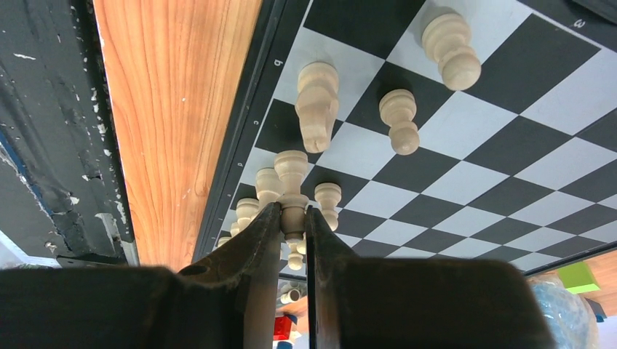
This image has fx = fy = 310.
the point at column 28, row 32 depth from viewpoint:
139 mm
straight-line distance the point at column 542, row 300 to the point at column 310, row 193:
329 mm
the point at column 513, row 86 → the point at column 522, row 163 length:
60 mm
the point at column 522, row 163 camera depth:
169 mm
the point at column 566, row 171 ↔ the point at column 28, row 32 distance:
279 mm
